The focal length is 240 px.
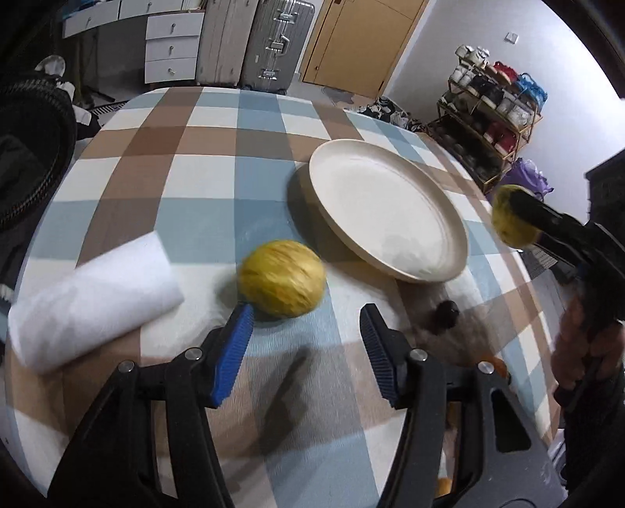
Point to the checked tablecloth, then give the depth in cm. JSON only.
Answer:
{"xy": [195, 188], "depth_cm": 20.7}

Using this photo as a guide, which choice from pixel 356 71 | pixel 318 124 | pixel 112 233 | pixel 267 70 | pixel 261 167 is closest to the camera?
pixel 112 233

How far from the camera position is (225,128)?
0.921ft

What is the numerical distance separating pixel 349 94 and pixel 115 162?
8.267 feet

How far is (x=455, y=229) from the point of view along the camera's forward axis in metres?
0.28

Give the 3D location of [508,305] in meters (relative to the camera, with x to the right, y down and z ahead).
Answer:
(0.309, 0.091, 0.264)

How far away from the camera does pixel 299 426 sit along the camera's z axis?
12.5 centimetres

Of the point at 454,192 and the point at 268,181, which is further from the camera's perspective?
the point at 454,192

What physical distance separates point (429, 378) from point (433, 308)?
182 millimetres

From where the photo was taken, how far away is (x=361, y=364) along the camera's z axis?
6.44 inches

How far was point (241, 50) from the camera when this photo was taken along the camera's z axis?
1.14 meters

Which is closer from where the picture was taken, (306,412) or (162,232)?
(306,412)

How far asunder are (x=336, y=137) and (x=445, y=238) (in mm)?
219

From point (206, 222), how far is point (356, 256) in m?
0.14

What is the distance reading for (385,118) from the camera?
165.1 centimetres

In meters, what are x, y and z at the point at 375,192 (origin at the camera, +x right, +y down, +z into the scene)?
(0.085, -0.066, 0.283)

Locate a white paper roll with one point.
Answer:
(93, 297)

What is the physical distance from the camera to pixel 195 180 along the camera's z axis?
0.21 m

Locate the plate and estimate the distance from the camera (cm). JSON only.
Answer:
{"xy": [390, 211], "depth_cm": 27.4}

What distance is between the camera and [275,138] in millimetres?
297
